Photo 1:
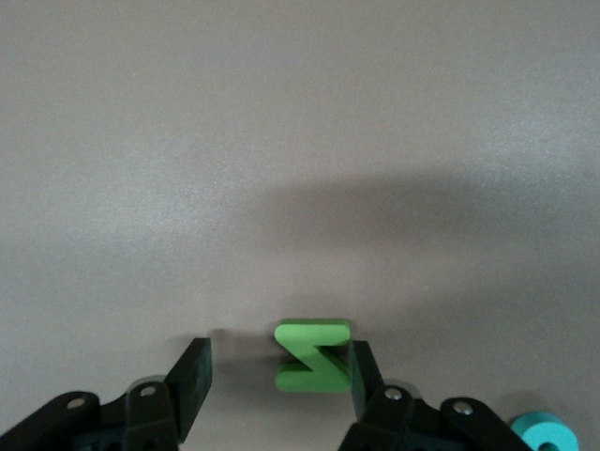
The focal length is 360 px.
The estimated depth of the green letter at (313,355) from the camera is 16 centimetres.
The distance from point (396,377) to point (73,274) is 15 centimetres.
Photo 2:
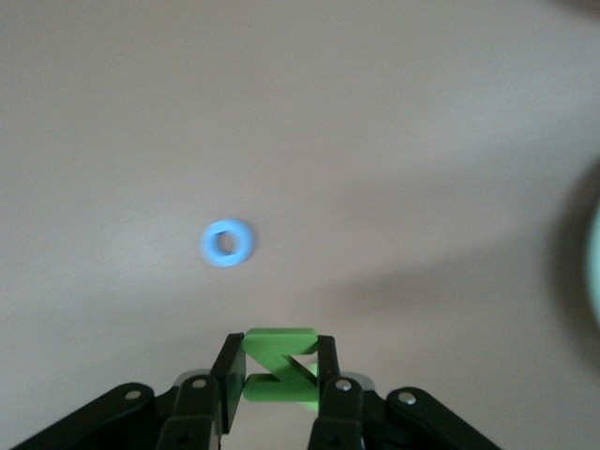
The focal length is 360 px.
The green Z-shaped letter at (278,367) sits 15 centimetres from the camera.
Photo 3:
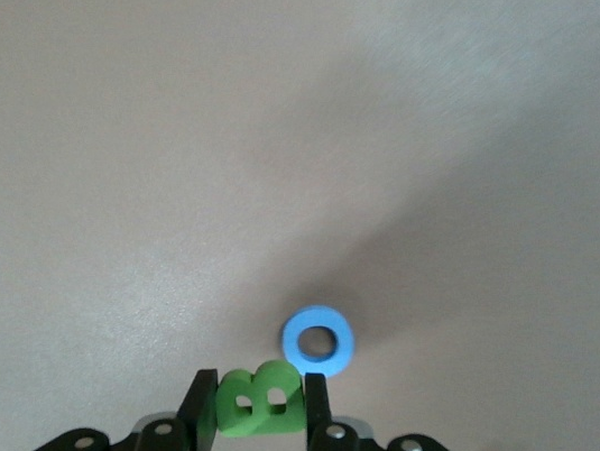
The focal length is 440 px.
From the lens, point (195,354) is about 19 centimetres away.
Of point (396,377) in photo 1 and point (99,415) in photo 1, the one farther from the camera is point (396,377) in photo 1.
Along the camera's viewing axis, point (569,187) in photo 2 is 23 centimetres out.
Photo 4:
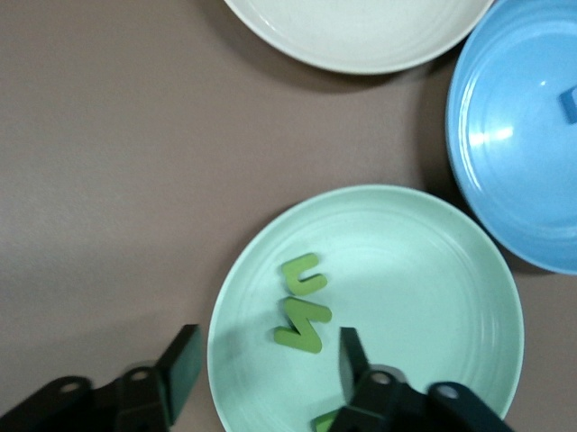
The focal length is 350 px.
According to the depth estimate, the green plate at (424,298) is 23 centimetres from the camera.
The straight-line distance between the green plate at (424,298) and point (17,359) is 25 centimetres.
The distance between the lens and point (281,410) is 22 centimetres.
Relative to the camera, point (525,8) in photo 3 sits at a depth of 18 centimetres.
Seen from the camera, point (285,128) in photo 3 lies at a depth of 19 centimetres.
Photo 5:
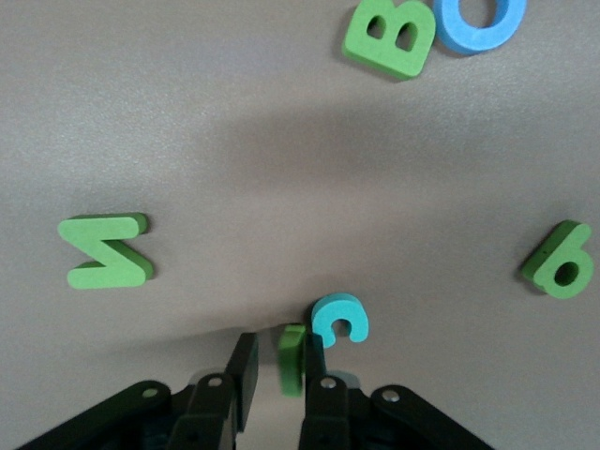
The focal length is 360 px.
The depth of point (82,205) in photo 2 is 26 centimetres.
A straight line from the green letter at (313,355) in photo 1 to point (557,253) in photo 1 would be 11 centimetres long.
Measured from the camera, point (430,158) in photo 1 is 15 centimetres away.
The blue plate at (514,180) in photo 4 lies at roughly 23 centimetres from the camera.
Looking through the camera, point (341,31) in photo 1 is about 15 centimetres away.
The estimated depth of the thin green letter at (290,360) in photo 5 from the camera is 15 centimetres.
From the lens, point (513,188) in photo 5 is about 16 centimetres away.
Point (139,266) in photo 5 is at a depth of 15 centimetres.
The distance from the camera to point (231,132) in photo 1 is 16 centimetres.
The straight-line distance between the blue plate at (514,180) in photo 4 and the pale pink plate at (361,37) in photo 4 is 14 centimetres.
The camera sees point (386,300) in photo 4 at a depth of 23 centimetres.
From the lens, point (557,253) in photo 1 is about 15 centimetres away.
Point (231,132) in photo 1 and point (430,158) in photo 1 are 9 centimetres apart.
